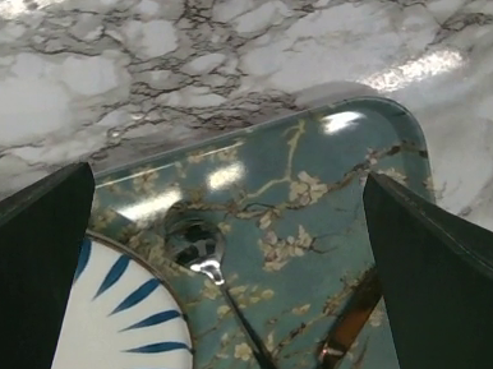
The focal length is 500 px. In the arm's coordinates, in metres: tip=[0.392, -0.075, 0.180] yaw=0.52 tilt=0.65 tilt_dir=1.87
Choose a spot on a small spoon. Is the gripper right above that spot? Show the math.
Small spoon: pixel (194, 241)
Going straight down, the gripper lands at: (191, 90)
Offset right in the image ≈ -0.003 m
Offset up in the image ≈ -0.084 m
Image right, in the arm's axes = (cos(yaw), sin(yaw)) = (cos(0.52), sin(0.52)) = (0.868, 0.497)
Image up, in the arm's axes = (-sin(yaw), cos(yaw)) = (-0.497, 0.868)
Move = offset right × image right + offset up × image up = -0.003 × (0.868, 0.497) + (-0.084) × (-0.497, 0.868) = (0.039, -0.074) m
New position = tip + move = (0.392, -0.075) + (0.039, -0.074) = (0.431, -0.149) m
Distance to move = √(0.039² + (-0.074)²) = 0.084 m
Lined up (within 0.02 m)? 0.084 ≥ 0.02, so no
